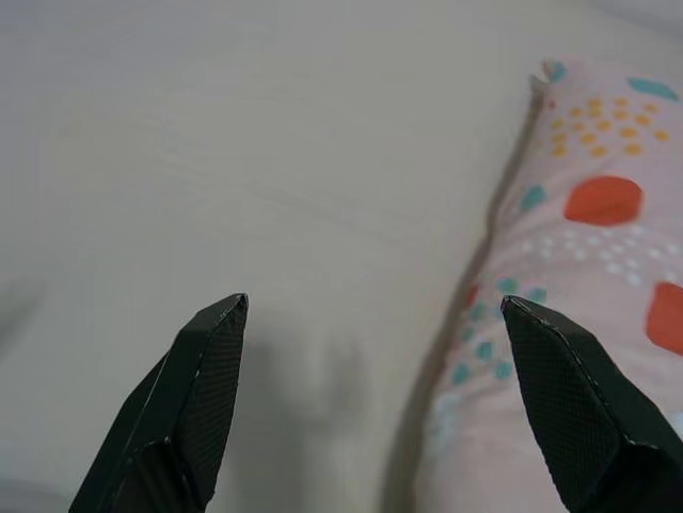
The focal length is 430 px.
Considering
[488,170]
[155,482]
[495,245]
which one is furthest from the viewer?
[488,170]

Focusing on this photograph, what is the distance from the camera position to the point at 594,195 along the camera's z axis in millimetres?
345

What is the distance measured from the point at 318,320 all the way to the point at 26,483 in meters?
0.222

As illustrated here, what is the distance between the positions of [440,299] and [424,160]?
0.170 m

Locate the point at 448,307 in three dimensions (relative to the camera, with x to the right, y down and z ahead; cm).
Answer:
(9.7, 4.6, 38.5)

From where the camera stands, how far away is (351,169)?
0.460 metres

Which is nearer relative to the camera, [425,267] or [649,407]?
[649,407]

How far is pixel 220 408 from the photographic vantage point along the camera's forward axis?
8.6 centimetres

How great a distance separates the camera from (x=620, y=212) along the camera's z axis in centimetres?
33.0

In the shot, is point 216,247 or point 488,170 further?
point 488,170

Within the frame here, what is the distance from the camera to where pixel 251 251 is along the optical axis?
392 mm

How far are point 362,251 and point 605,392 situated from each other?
0.335 m

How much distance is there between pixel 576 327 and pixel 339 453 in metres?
0.263

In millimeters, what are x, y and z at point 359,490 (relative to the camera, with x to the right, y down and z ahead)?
(14, 164, 304)

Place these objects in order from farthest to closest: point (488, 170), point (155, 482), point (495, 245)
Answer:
point (488, 170) > point (495, 245) > point (155, 482)

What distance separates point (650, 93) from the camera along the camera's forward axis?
1.379 feet

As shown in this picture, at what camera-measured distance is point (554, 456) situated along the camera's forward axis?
0.086 m

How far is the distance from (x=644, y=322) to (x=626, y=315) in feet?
0.033

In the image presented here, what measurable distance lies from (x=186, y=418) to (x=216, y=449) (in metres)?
0.016

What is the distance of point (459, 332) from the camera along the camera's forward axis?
0.321 metres

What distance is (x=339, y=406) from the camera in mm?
331

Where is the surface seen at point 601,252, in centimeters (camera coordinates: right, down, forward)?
(18.8, -0.2, 31.0)
